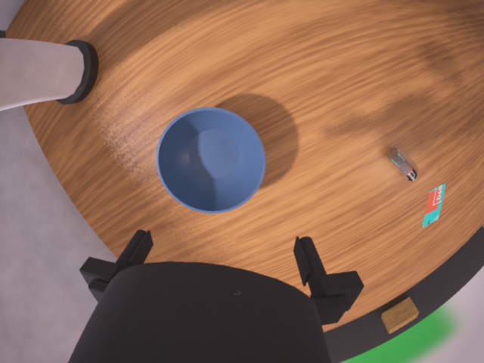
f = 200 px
fingertip-to-battery displacement (centimeters; count right and up and forward as positive): +23.3, +1.1, +12.5
fingertip-to-bowl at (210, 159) displacement (centimeters; count right and up and forward as positive): -2.5, +0.7, +13.7
fingertip-to-spot at (42, 121) displacement (centimeters; count right and up and forward as positive): -31.3, +8.4, +13.9
